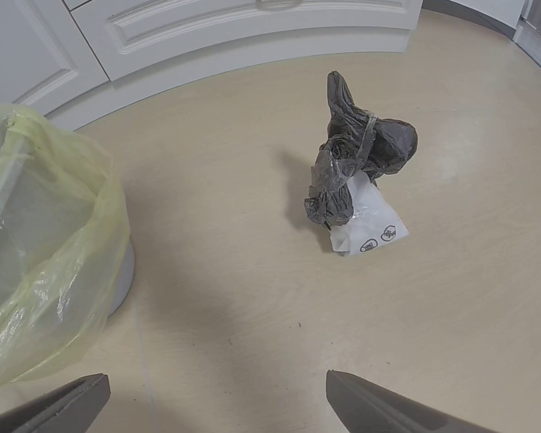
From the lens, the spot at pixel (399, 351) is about 26.8 cm away.
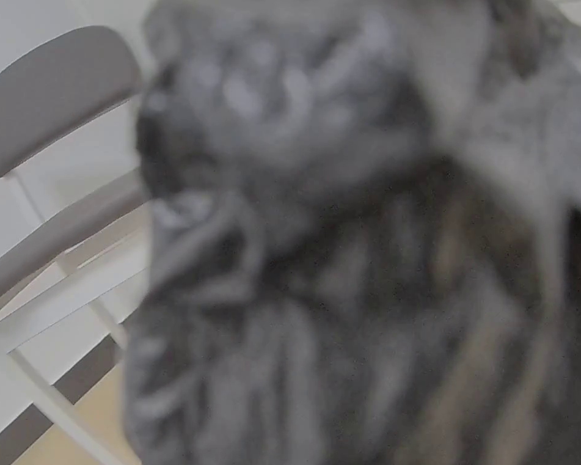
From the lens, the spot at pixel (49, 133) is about 51.5 cm away.
